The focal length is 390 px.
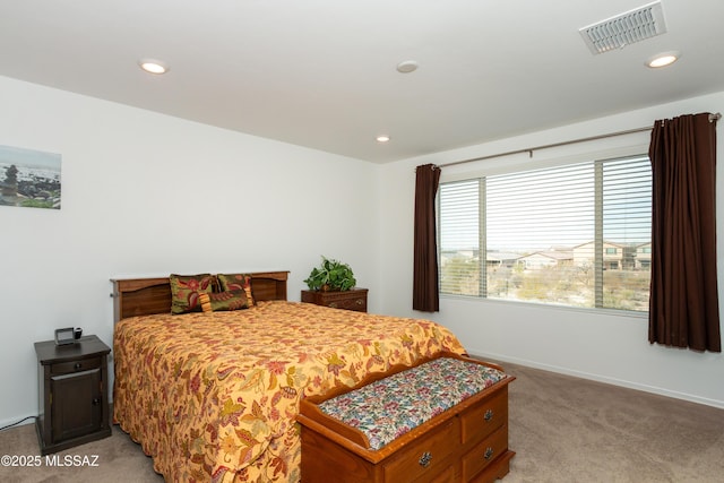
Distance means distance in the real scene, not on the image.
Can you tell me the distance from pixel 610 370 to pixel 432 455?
9.11 feet

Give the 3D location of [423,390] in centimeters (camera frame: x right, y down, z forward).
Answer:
(31, 75, 198)

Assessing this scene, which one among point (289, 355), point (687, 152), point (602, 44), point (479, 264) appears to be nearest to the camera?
point (289, 355)

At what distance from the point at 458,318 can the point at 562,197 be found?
181 cm

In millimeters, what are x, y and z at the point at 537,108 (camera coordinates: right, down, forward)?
(1529, -1160, 3432)

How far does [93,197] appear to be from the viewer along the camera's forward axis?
10.4 feet

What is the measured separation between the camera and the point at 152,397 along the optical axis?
7.39 ft

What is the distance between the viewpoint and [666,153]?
3.25 metres

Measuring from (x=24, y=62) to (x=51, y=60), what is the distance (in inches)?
8.1

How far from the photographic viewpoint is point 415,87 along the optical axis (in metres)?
2.98

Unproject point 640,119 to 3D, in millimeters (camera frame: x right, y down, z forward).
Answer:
(2480, -1086, 3512)

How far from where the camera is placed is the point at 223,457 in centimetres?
155

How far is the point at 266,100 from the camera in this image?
321 cm

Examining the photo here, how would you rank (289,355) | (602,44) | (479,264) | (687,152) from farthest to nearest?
(479,264), (687,152), (602,44), (289,355)

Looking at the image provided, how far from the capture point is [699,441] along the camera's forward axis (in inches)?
101

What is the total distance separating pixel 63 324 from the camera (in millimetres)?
3025

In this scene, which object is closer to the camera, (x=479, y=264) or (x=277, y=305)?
(x=277, y=305)

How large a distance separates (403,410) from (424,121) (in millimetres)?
2791

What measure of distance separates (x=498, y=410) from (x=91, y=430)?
2594mm

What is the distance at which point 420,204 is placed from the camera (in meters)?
5.01

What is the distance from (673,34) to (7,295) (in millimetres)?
4619

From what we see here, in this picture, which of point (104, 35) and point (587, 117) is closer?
point (104, 35)

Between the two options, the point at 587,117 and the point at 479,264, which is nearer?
the point at 587,117
